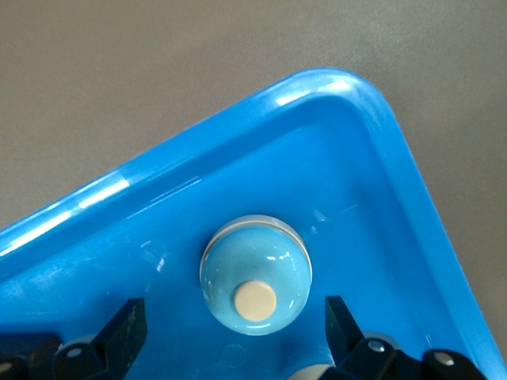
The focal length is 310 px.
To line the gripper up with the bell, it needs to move 0.01 metres to the right.
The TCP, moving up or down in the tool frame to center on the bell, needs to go 0.02 metres up.
